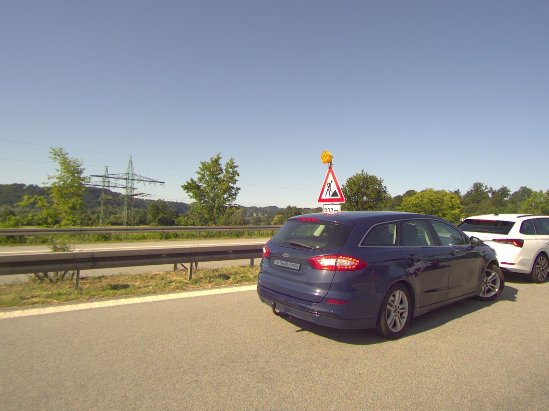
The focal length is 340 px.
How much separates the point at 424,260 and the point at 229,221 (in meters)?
20.7

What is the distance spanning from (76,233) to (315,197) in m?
17.2

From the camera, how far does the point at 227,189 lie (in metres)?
28.9

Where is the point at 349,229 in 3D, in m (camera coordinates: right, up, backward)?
(0.86, -0.26, -3.90)

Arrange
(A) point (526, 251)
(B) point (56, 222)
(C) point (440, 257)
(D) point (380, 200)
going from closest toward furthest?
(C) point (440, 257)
(A) point (526, 251)
(B) point (56, 222)
(D) point (380, 200)

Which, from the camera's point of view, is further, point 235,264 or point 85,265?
point 235,264

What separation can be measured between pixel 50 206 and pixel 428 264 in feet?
71.1

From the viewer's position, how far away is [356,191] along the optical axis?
133 ft

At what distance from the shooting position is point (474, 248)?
5424mm

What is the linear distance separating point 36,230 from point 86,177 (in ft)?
18.5

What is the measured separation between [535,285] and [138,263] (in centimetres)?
785

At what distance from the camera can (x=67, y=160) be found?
20964 millimetres

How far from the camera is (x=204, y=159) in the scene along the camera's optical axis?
2796 centimetres

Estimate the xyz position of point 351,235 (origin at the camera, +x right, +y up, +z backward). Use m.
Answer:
(0.87, -0.32, -3.81)

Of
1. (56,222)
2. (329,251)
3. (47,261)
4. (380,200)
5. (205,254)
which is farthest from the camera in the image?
(380,200)

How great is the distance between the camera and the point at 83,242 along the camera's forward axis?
53.5ft

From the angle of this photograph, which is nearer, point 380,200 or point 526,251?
point 526,251

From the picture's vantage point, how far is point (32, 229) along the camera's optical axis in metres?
16.3

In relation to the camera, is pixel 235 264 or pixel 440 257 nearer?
pixel 440 257

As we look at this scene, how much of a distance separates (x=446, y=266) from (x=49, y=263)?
6076 mm

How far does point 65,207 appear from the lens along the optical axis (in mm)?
19824

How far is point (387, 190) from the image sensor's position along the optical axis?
39.8 m

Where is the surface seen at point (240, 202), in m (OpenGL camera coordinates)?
(-2.95, 0.21, -29.07)
